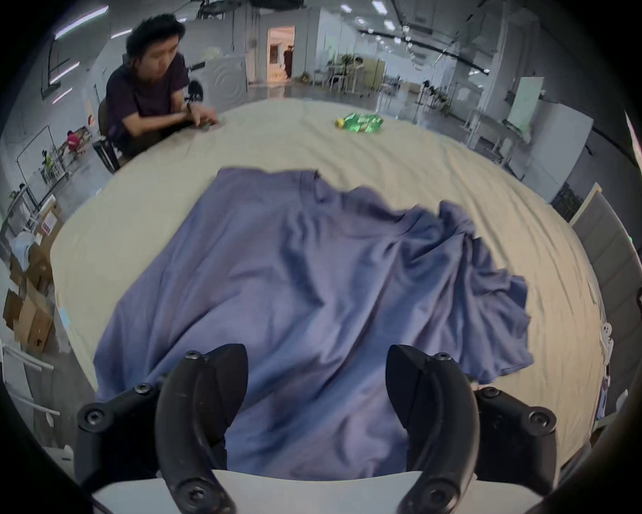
What's the depth to point [362, 374] in m?
roughly 0.135 m
What's the distance to point [420, 177] from the camera position in m?
roughly 0.360 m
Along the viewing direction, how far away is point [439, 197] in m?
roughly 0.323 m
Which object, point [279, 174] or point [347, 96], has more distance to the camera?
point [347, 96]
Estimate depth: point [301, 93]. Answer in m.
roughly 3.526 m
